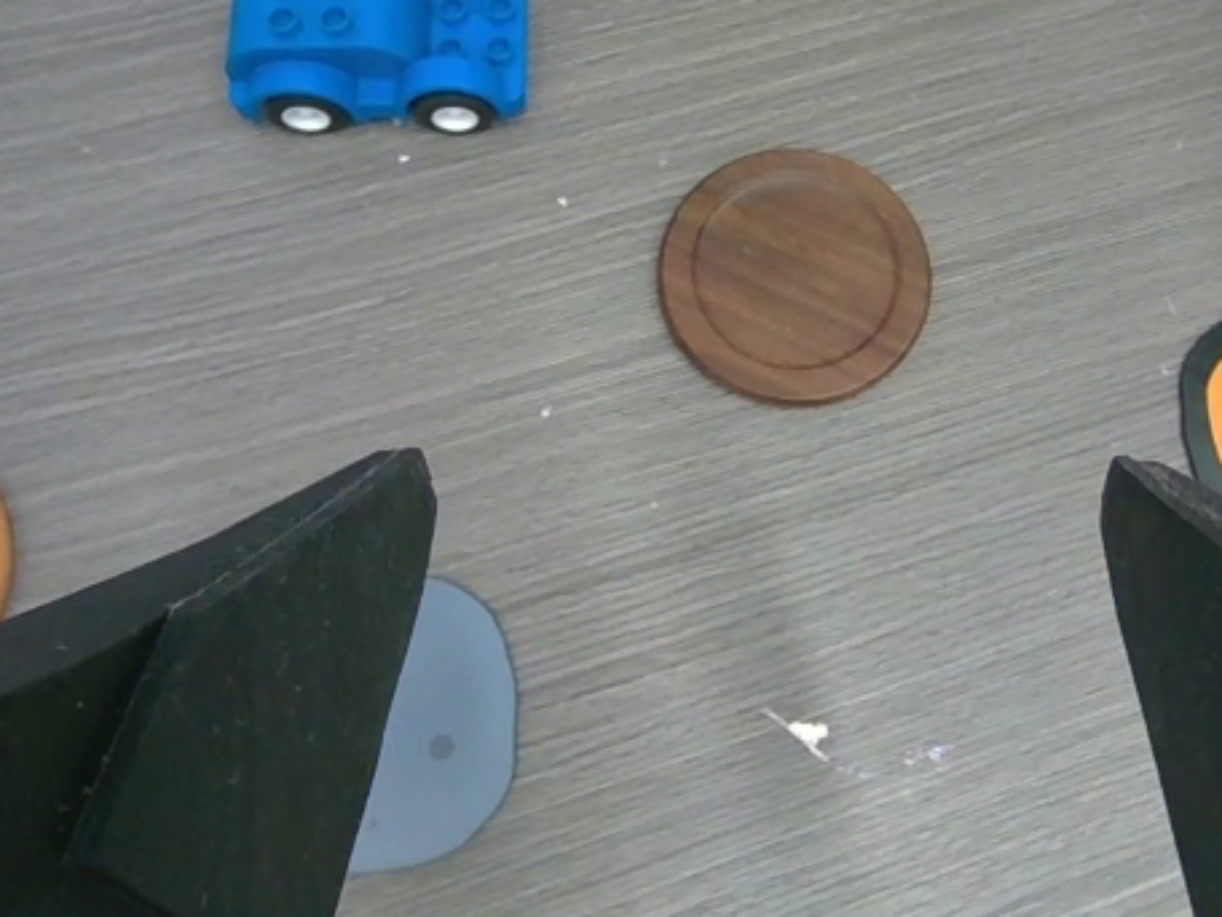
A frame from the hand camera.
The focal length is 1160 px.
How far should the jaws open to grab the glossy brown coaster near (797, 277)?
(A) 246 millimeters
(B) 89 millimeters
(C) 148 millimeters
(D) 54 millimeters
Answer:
(B) 89 millimeters
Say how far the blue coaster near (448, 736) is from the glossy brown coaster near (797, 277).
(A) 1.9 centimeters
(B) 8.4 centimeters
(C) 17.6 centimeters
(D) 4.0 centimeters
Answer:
(C) 17.6 centimeters
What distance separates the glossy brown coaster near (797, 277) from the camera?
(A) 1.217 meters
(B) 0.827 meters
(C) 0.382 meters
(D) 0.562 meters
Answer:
(C) 0.382 meters
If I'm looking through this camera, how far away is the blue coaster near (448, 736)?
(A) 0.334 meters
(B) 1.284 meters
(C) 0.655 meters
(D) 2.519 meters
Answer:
(A) 0.334 meters
